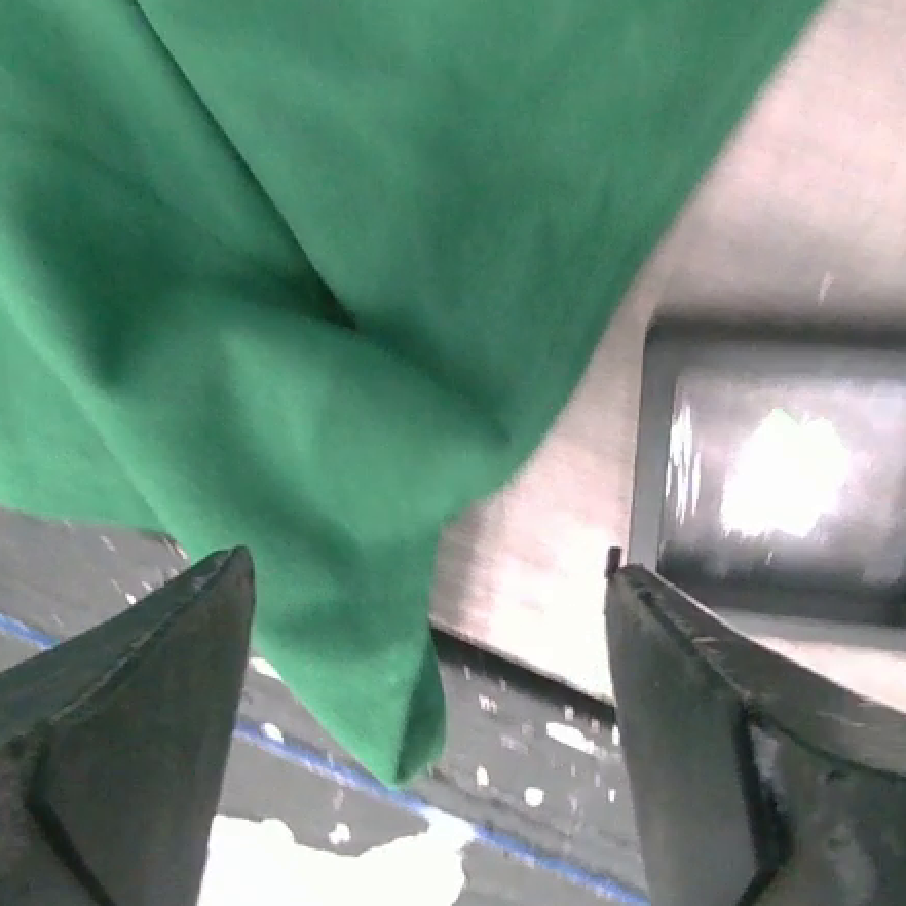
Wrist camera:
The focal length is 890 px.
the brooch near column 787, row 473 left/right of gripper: Right
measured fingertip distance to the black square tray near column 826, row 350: 9 cm
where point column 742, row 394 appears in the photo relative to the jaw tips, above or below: Above
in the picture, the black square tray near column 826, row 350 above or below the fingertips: Above
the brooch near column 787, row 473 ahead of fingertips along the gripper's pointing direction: 4 cm
